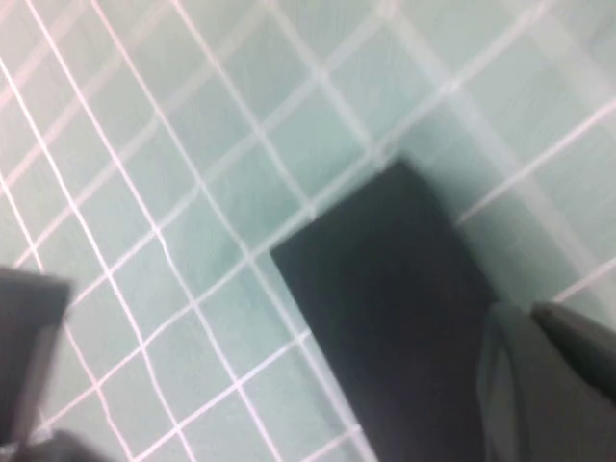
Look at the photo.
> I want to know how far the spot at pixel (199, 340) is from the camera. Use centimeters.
31.4cm
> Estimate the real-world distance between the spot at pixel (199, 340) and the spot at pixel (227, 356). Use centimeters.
1.9cm
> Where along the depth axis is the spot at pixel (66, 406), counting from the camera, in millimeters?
345mm
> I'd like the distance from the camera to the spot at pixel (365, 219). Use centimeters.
24.1cm
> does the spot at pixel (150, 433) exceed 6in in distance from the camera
yes
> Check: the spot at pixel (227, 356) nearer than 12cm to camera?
no
